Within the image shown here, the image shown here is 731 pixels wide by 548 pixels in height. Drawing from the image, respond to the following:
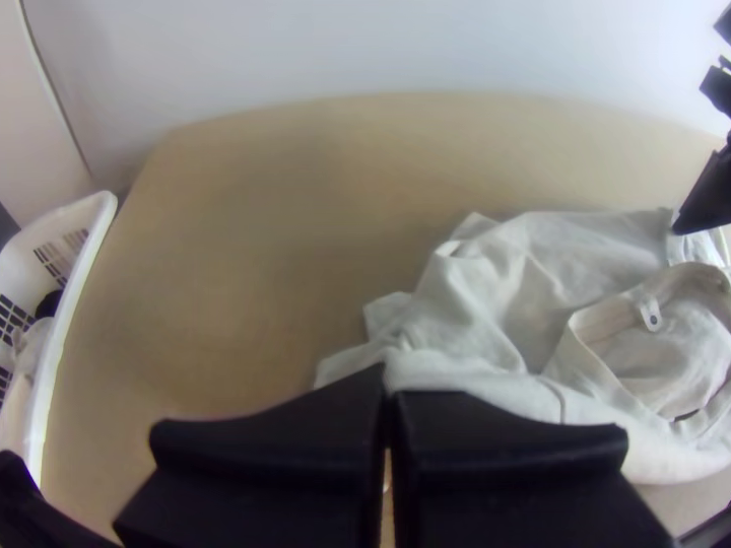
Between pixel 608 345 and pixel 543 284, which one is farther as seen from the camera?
pixel 543 284

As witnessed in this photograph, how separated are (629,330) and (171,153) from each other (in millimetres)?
555

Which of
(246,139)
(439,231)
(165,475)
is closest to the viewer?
(165,475)

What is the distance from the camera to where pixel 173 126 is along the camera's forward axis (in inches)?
22.94

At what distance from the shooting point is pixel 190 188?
1.204 feet

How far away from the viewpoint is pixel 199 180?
1.223 feet

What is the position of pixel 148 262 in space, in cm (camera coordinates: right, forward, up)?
(-21.8, 30.3, 1.3)

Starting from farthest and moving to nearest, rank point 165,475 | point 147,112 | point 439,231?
point 147,112, point 439,231, point 165,475

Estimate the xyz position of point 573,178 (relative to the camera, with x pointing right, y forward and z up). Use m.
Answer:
(0.224, 0.323, 0.106)

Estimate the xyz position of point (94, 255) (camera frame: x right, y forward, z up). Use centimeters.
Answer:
(-31.8, 32.0, 2.4)

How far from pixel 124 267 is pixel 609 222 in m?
0.468

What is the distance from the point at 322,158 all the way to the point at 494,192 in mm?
185

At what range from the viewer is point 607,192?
1.009 ft

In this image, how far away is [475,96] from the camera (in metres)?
0.441

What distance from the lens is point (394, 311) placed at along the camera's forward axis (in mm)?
239

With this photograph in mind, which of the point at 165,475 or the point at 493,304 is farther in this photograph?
the point at 493,304

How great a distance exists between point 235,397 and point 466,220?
230mm

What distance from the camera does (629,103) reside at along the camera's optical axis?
0.509 metres

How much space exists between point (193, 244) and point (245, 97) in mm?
380

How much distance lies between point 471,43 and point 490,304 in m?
0.489

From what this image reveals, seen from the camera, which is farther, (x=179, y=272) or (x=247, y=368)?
(x=179, y=272)

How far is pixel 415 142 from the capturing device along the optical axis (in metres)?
0.372

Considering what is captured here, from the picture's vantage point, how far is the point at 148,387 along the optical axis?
0.226 metres
